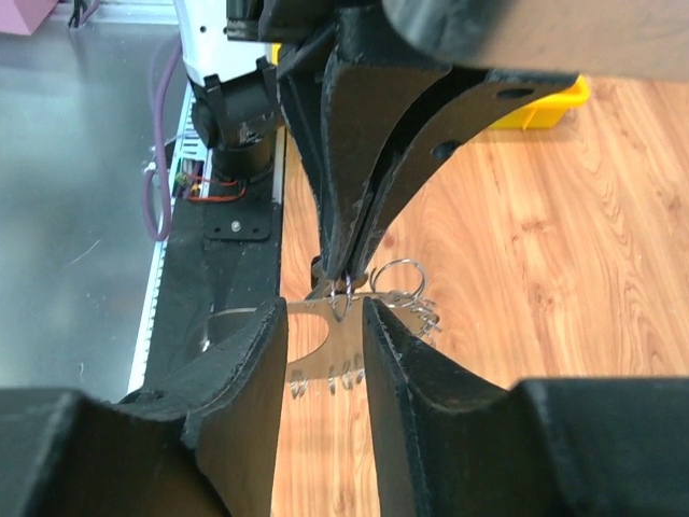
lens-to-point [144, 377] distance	16.2 inches
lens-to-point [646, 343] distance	18.6 inches
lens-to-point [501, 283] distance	19.3 inches
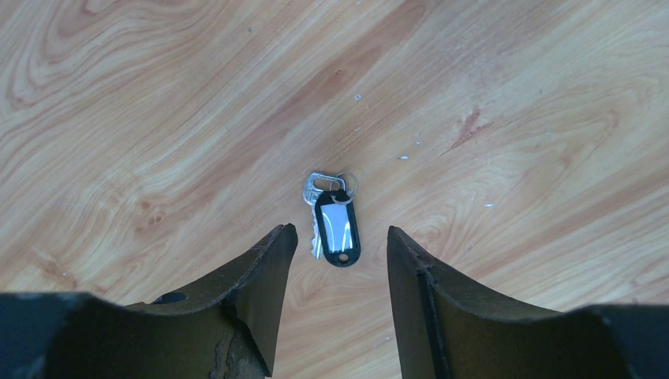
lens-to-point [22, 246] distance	9.0 inches
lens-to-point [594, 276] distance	7.6 inches
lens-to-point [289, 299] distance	8.6 inches
